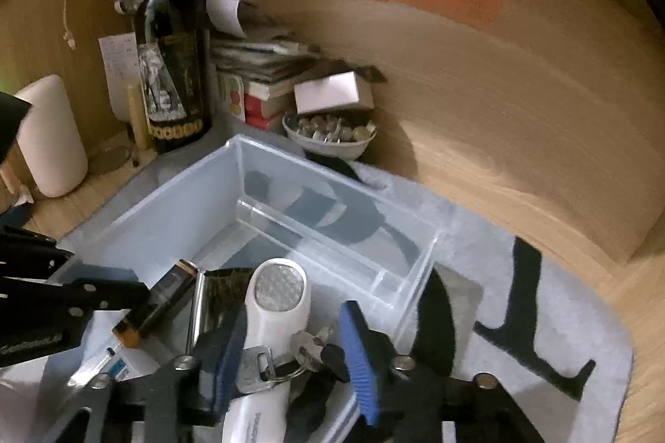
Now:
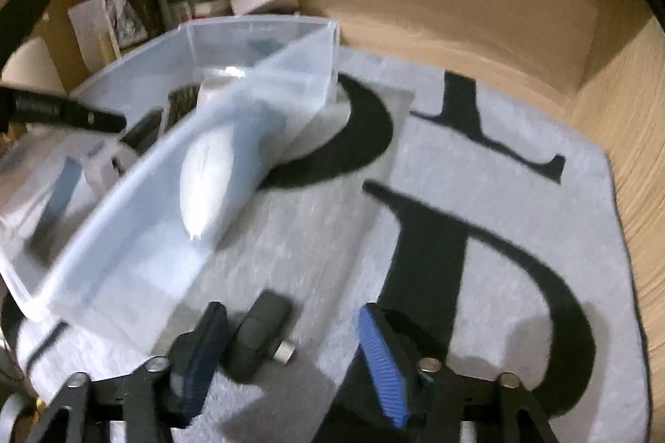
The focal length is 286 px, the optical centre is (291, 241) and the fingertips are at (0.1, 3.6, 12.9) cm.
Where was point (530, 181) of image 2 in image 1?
[555, 407]
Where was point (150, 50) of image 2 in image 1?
[183, 182]
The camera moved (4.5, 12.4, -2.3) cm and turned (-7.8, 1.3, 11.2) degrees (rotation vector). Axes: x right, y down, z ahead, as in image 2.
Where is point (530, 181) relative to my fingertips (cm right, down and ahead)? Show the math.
Match in image 1: (555, 407)
Lens distortion: too large to triangulate
Depth ≈ 16.6 cm
Right of the camera ≈ 19.2 cm
Down from the camera ≈ -4.8 cm
From the fingertips = (right, down, depth) − fingertips = (19.2, -4.8, 16.6) − (0.1, 3.6, 12.9) = (19.1, -8.4, 3.7) cm
Between the fingers? no
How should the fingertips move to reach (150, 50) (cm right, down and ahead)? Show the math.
Match in image 1: (183, 182)
Lens distortion: too large to triangulate
Depth ≈ 19.0 cm
Right of the camera ≈ -12.6 cm
Down from the camera ≈ -17.0 cm
From the fingertips = (right, down, depth) − fingertips = (-12.6, -17.0, 19.0) − (0.1, 3.6, 12.9) = (-12.7, -20.6, 6.1) cm
Between the fingers? no
